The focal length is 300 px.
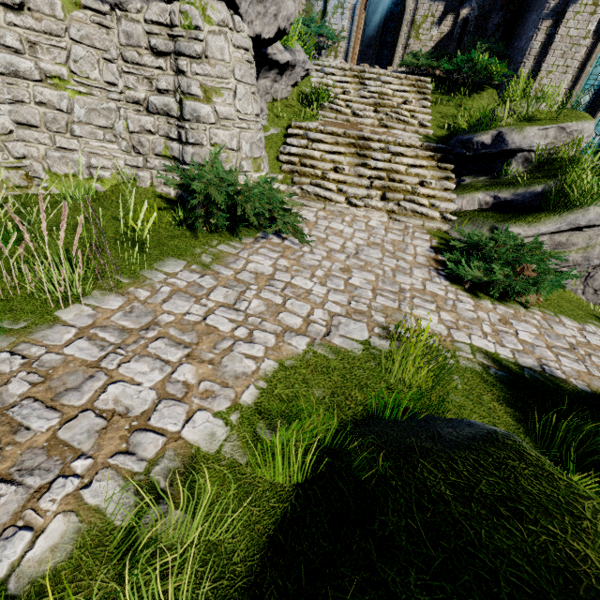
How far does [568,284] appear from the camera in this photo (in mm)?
6914

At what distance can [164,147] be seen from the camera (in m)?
6.14

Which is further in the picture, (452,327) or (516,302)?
(516,302)

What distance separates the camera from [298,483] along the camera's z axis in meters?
2.24

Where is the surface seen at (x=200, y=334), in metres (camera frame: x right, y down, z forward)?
(-1.10, 0.38, 3.31)

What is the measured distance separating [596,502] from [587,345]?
4.60 metres

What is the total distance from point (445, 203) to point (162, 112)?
685 cm

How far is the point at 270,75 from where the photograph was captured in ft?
28.8

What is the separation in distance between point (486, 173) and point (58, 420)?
995 centimetres

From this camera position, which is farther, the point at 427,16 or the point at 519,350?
the point at 427,16

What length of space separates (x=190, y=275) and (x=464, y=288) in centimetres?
496

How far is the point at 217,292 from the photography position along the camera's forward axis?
4.04 meters

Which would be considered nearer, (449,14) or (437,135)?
(437,135)

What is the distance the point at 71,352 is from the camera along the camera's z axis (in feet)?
9.12

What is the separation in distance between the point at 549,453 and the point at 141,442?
371cm

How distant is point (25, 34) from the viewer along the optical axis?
16.9 feet

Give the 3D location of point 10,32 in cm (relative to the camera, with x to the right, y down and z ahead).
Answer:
(-490, -454, 509)

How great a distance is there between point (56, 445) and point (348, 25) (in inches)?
706

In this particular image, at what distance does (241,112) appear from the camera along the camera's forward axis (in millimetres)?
5859

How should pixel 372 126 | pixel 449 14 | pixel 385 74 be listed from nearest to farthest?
pixel 372 126 → pixel 385 74 → pixel 449 14

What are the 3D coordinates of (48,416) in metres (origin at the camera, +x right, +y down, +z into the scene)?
(-1.88, 0.87, 2.24)

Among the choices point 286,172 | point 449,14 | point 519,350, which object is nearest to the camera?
point 519,350

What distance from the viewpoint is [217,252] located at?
494 cm
